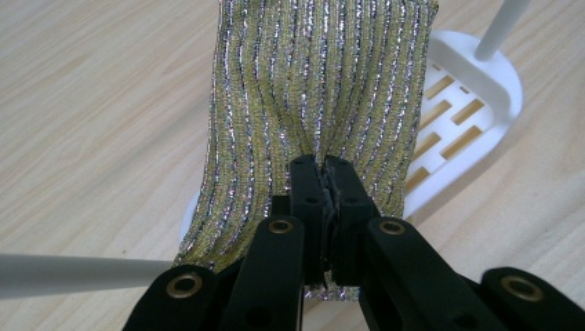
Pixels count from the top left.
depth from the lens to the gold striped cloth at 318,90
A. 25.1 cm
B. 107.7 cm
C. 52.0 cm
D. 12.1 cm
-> D
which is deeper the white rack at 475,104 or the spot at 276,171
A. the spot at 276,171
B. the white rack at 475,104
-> B
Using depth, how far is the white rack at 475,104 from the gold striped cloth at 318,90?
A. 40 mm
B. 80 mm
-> B
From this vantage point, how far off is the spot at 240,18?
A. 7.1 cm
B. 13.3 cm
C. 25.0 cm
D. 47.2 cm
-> B
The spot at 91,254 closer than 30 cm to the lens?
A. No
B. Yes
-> B
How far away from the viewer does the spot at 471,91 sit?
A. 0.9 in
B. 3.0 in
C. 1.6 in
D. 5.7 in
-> D
